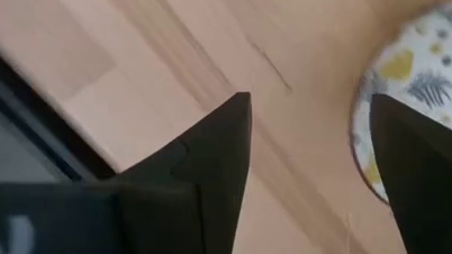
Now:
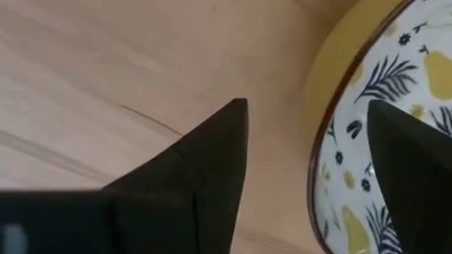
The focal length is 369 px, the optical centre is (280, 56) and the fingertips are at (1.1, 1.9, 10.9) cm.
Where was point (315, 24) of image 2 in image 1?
[380, 26]
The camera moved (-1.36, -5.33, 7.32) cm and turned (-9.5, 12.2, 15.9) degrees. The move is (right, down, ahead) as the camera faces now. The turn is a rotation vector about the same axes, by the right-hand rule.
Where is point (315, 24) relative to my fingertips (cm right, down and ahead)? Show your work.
Match in image 1: (380, 26)
Lens distortion: small
Corrected for the turn = (380, 26) rotated by (9.5, -12.2, -15.9) degrees = (281, -50)
Shift in y = -50 - 24 = -74 px
Pixels from centre = -50 - 56 = -106 px
Depth = (focal length × move down - pixels from centre × move ahead) / shift = (369 × (-5.33) - (-106) × 7.32) / (-74) = (-1966.77 - (-775.92)) / (-74) = -1190.85 / (-74) = 16.1 cm
Right of the camera = (x - centre x) × depth / focal length = (315 - 280) × 16.1 / 369 = 1.5 cm
Down from the camera = (y - centre y) × depth / focal length = (24 - 56) × 16.1 / 369 = -1.4 cm
Offset = (right, down, depth) - fingertips = (1.5, -1.4, 16.1) - (1.1, 1.9, 10.9) = (0.4, -3.3, 5.2) cm
Would closing now pinch that exact spot? no
